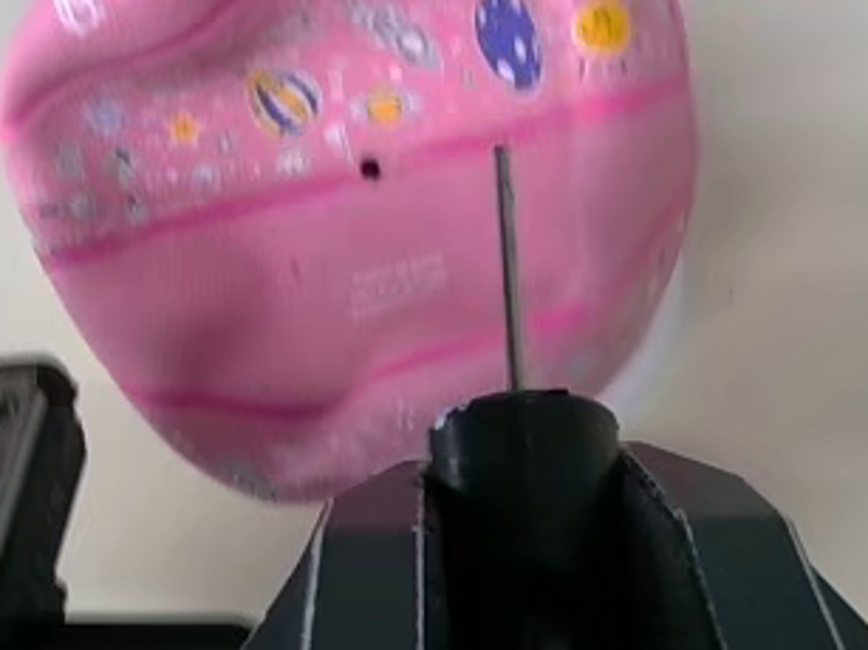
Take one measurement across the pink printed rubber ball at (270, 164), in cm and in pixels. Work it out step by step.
Physical size ≈ 16.2 cm
Edges: (37, 253), (680, 9)
Apparent size = √((680 - 37)² + (253 - 9)²) = 688 px
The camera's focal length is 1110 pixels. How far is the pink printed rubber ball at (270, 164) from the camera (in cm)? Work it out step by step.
Depth = focal length × physical size / apparent size = 1110 × 16.2 / 688 = 26.1 cm
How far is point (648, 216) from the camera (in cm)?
23.3
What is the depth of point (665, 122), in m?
0.228
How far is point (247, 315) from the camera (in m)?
0.277
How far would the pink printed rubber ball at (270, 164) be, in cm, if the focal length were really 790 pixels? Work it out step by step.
Depth = focal length × physical size / apparent size = 790 × 16.2 / 688 = 18.6 cm
